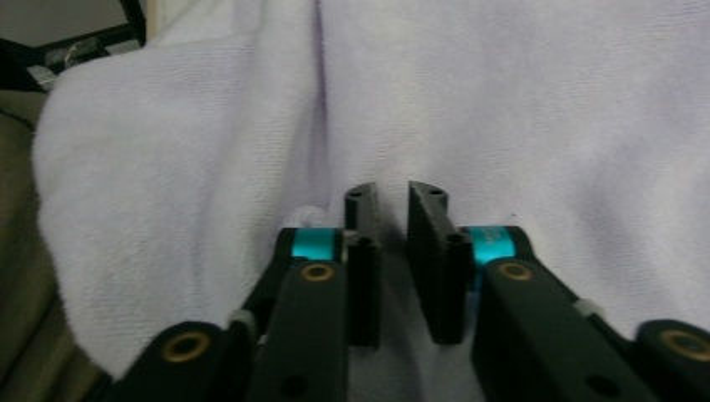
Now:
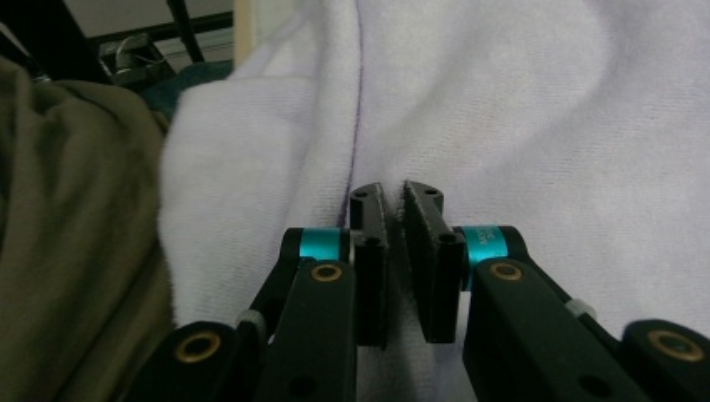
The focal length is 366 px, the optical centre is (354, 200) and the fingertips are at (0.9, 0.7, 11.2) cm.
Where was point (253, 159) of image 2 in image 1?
[159, 144]
